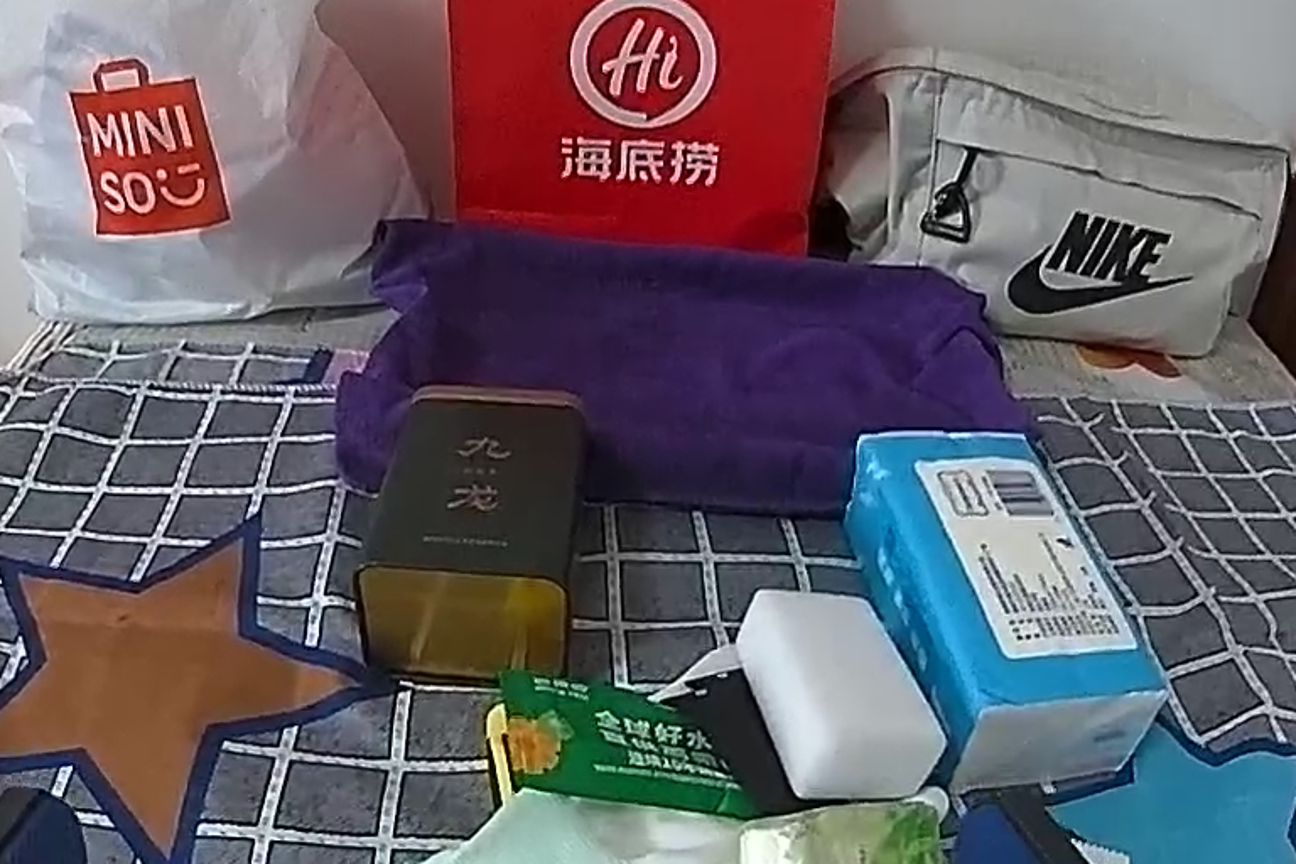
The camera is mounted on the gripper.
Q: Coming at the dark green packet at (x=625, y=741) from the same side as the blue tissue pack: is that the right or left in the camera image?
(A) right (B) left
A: A
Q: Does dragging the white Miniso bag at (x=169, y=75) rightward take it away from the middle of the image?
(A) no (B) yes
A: A
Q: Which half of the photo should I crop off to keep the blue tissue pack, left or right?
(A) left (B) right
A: A
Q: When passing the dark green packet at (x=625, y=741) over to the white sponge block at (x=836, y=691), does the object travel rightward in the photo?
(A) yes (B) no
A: A
